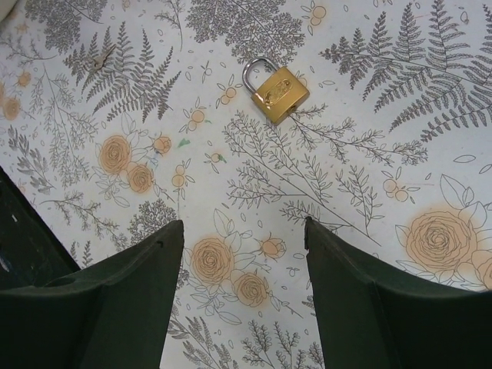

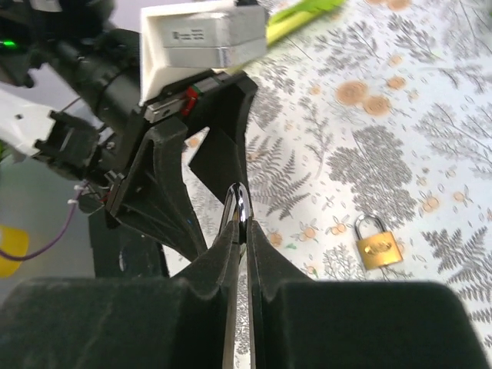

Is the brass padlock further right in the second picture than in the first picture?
Yes.
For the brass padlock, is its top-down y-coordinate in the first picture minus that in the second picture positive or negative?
Negative.
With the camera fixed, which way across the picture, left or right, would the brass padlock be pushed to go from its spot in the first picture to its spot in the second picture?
Right.
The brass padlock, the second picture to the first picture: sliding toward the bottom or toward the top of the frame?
Toward the top.
